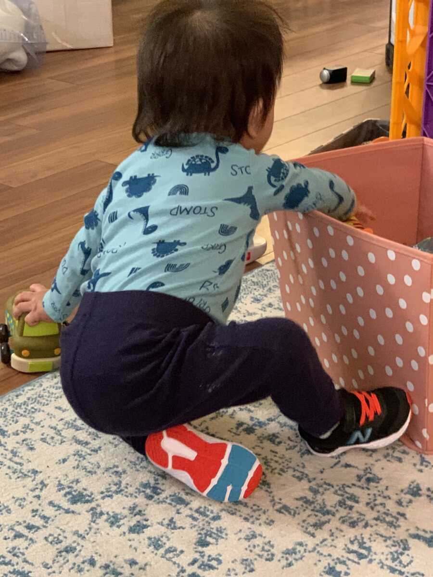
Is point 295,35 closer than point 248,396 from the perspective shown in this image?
No

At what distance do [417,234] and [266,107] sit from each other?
49cm

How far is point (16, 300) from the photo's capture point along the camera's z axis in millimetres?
1252

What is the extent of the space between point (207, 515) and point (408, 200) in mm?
626

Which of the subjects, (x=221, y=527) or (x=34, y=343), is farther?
(x=34, y=343)

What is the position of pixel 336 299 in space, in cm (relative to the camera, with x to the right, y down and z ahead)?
(16, 1, 108)

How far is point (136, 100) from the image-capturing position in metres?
2.47

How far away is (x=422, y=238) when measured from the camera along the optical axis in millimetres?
1363

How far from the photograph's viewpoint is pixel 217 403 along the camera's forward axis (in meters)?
0.96

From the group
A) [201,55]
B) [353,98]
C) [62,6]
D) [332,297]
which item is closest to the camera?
[201,55]

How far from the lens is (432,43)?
4.71ft

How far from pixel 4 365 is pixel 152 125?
19.6 inches

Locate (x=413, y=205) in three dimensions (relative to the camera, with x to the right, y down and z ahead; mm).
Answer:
(319, -134, 1321)

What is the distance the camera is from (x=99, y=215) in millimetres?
1027

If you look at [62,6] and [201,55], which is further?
[62,6]

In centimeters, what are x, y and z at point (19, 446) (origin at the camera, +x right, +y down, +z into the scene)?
(-26, 21, 108)

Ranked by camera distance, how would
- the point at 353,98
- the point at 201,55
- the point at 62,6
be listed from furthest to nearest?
the point at 62,6
the point at 353,98
the point at 201,55

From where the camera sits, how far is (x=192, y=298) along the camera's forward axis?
0.96m

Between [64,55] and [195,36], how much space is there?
86.4 inches

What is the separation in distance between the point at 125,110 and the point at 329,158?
4.40 ft

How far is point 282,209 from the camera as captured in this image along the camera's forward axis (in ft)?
3.34

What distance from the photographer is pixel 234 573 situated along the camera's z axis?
870 millimetres

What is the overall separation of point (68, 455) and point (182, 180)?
1.28ft
